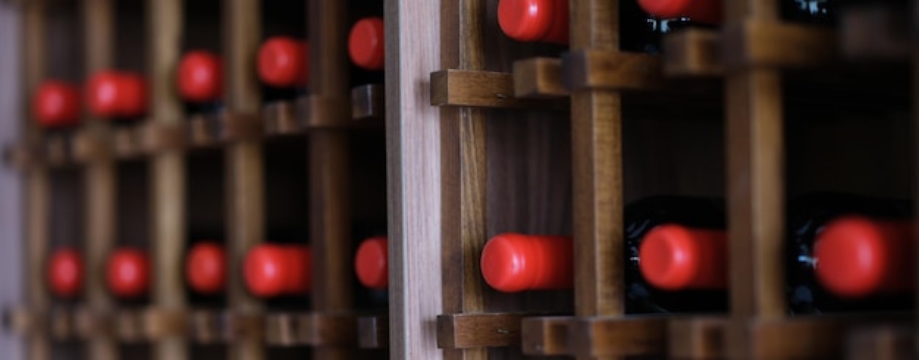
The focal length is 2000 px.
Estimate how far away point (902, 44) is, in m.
0.85
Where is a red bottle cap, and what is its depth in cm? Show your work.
Pixel: (527, 262)
Opposite edges: (482, 262), (571, 262)
Size in pixels = 571 - 482 = 89 px
True size: about 4.7 cm
Depth = focal length * true size / size in pixels = 2000 * 4.7 / 89 = 105.6 cm
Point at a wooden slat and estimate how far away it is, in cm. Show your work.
Pixel: (755, 193)
Opposite edges: (755, 72), (758, 316)
Size in pixels = sqrt((758 - 755)^2 + (316 - 72)^2) = 244 px
True size: about 11.1 cm
Depth = focal length * true size / size in pixels = 2000 * 11.1 / 244 = 91.0 cm
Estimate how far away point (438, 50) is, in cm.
110.7
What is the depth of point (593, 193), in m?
1.00
